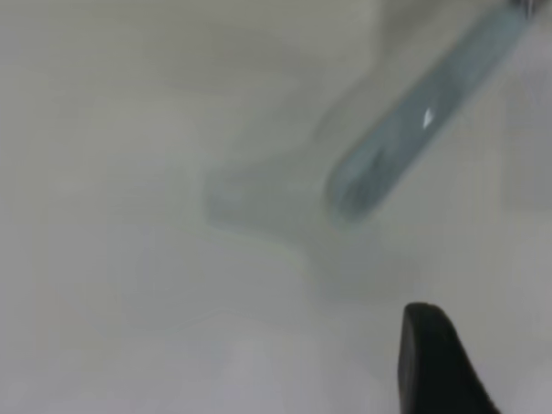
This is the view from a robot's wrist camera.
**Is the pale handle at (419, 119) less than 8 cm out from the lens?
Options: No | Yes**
No

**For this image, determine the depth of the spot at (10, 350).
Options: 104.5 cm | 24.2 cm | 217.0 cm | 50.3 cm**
24.2 cm

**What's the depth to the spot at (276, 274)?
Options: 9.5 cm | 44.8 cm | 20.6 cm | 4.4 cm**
20.6 cm

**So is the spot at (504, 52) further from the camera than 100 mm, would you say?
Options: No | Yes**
Yes

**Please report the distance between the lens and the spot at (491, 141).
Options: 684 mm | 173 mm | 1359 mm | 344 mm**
173 mm

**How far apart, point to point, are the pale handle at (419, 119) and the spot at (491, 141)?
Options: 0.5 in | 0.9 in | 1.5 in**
0.9 in

